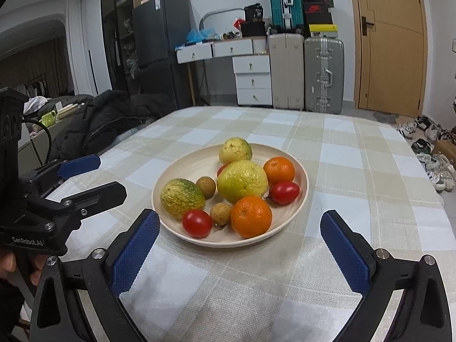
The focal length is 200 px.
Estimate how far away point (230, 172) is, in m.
0.210
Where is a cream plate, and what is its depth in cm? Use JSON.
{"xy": [203, 162], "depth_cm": 32.1}
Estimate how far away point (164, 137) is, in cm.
45.6
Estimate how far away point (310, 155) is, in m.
0.328
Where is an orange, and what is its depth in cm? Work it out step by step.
Position in the image: (251, 214)
Edge pixels: (231, 223), (271, 209)
Size in pixels = sqrt((271 - 231)^2 + (223 - 209)^2) = 42 px
Real size ≈ 4.0 cm
Depth = focal length * real size / size in pixels = 200 * 4.0 / 42 = 19.0 cm
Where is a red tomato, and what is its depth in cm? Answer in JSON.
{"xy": [196, 221], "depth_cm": 18.5}
